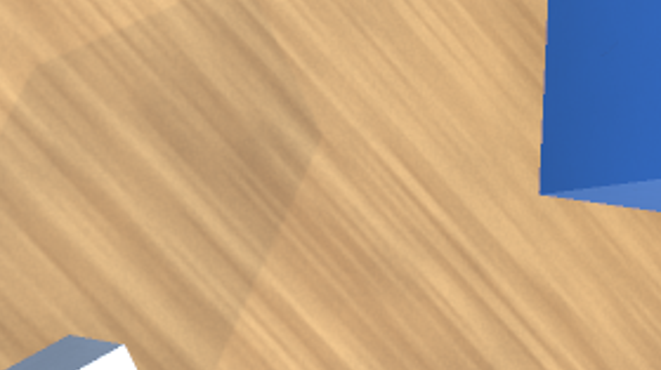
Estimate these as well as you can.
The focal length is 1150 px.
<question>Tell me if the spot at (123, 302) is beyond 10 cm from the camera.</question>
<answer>Yes.</answer>
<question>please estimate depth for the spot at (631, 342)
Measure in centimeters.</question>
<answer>23.8 cm.</answer>
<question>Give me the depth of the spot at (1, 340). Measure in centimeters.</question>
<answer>18.6 cm.</answer>
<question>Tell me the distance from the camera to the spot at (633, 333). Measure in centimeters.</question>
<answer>23.8 cm.</answer>
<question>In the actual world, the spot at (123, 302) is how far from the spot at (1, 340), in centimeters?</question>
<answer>2.1 cm.</answer>
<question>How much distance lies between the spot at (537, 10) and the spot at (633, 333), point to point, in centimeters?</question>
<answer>6.8 cm.</answer>
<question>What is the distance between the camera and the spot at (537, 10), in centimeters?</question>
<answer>23.6 cm.</answer>
